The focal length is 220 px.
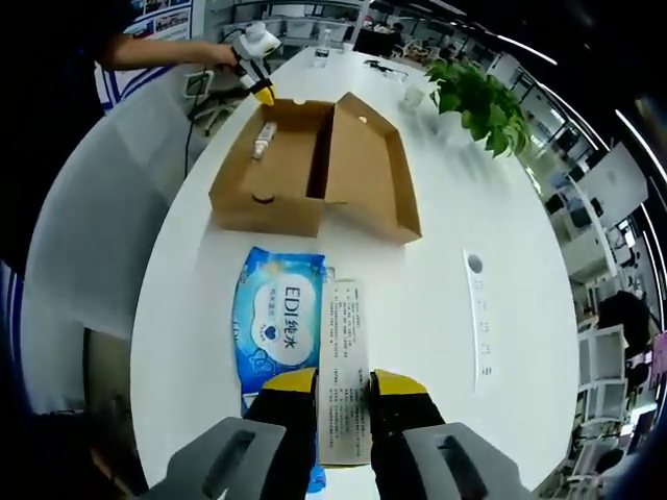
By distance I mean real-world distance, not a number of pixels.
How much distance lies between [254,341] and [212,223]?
0.206m

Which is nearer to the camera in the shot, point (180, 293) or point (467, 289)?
point (180, 293)

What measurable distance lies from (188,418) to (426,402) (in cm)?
31.2

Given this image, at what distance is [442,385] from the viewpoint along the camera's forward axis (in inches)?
11.20

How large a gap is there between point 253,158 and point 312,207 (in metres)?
0.223

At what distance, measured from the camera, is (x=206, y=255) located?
0.938 feet

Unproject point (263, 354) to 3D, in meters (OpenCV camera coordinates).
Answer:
(-0.092, 0.100, 0.227)

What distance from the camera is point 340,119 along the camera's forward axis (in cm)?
34.7

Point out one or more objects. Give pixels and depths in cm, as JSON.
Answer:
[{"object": "box", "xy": [313, 167], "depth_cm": 38.8}]

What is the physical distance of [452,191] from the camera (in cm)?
46.4

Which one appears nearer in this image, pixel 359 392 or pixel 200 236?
pixel 359 392

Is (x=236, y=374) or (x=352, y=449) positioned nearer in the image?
(x=352, y=449)

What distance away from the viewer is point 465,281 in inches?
14.48

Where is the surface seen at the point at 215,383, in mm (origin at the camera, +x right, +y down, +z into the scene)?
(-168, 152, 223)

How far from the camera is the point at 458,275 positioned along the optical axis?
36.9cm

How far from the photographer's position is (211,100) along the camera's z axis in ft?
4.858

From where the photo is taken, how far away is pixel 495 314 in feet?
1.172

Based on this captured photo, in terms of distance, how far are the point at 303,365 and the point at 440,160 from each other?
57.7 cm
